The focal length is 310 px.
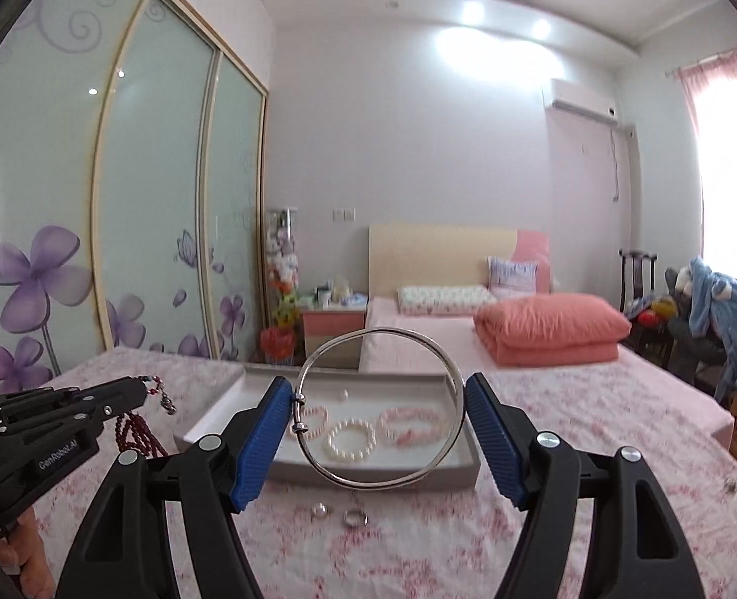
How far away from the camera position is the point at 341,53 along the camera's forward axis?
2.025 metres

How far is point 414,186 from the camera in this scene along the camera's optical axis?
225.0cm

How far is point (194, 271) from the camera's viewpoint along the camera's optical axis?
58.97 inches

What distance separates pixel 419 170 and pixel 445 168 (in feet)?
0.668

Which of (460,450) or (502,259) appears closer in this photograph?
(460,450)

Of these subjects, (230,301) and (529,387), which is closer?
(529,387)

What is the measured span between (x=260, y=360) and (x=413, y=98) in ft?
8.008

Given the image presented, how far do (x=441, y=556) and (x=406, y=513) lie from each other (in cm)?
5.8

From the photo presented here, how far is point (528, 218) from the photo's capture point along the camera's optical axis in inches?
88.12

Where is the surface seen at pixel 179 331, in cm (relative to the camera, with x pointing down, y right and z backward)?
(16.0, -96.9, -135.8)

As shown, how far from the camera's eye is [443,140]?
2.156 m

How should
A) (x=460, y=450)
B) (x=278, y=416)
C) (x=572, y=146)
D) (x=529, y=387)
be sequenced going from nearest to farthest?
(x=278, y=416)
(x=460, y=450)
(x=529, y=387)
(x=572, y=146)

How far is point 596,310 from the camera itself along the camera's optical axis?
3.653ft

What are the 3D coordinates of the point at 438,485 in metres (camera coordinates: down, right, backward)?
(0.177, 0.065, -0.248)

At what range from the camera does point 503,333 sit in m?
1.153

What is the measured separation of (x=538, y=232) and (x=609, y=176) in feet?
3.600

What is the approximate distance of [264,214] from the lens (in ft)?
7.577
